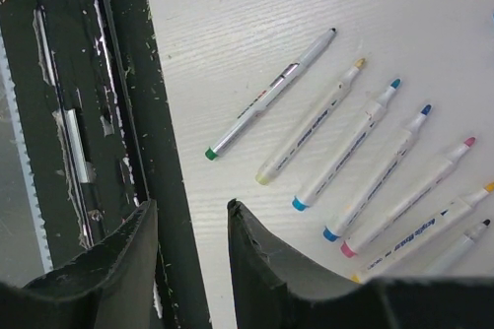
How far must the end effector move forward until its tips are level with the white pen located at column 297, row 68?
Close to 143mm.
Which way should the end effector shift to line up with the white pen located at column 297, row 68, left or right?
For the white pen located at column 297, row 68, it's right.
